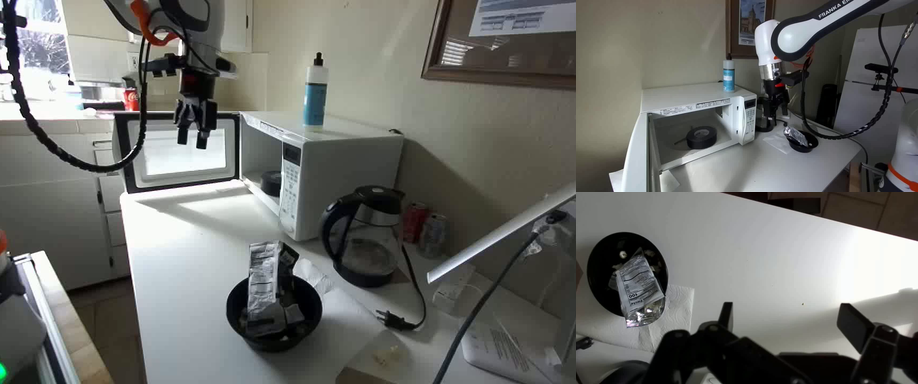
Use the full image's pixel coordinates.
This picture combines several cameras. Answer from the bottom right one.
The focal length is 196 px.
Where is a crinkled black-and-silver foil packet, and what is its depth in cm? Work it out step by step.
Position in the image: (639, 284)
Edge pixels: (619, 294), (657, 282)
Size in pixels = sqrt((657 - 619)^2 + (294 - 282)^2) = 40 px
True size ≈ 8.4 cm
Distance = focal length * true size / size in pixels = 196 * 8.4 / 40 = 41.2 cm
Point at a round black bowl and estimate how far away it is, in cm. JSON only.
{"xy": [600, 274], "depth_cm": 45.4}
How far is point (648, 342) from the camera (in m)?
0.493
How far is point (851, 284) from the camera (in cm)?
42.5
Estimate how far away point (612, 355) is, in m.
0.520
